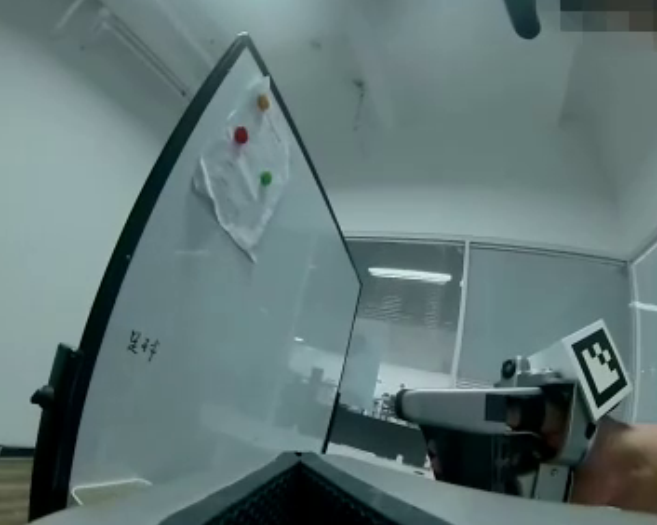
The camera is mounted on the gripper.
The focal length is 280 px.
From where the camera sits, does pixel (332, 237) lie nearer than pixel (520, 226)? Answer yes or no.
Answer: yes
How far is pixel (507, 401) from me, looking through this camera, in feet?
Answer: 0.5 feet
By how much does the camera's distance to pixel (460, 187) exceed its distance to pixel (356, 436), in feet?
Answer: 1.8 feet
